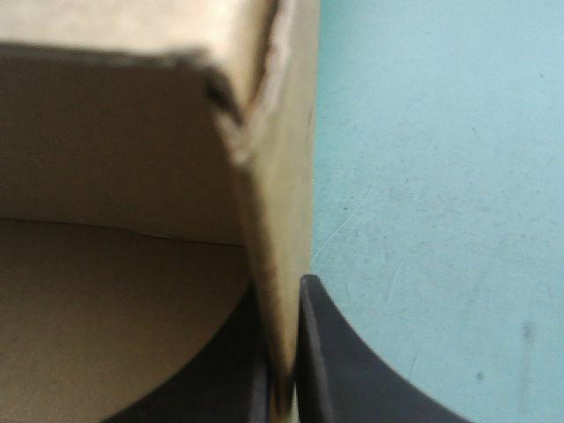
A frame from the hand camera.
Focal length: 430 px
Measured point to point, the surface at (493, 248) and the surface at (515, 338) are 5.4cm apart.
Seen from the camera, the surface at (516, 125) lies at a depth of 31.9cm.
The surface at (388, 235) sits 26.8cm from the camera.
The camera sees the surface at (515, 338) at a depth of 23.1cm.
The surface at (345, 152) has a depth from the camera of 30.7cm.
